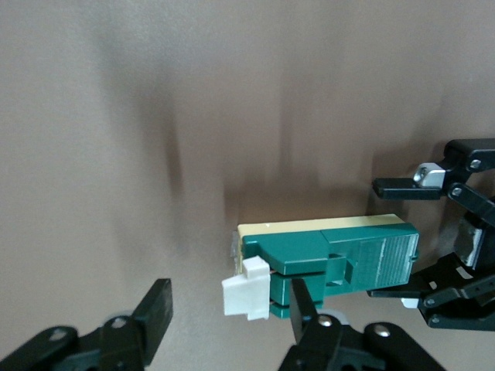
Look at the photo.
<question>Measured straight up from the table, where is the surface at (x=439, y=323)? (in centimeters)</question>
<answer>3.7 centimeters</answer>
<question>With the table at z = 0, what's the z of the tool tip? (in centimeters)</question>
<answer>5.0 centimeters</answer>
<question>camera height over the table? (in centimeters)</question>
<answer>18.3 centimeters</answer>
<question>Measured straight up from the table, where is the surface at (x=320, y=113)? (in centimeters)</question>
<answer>0.0 centimeters</answer>
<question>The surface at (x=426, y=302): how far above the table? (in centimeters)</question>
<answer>3.4 centimeters</answer>
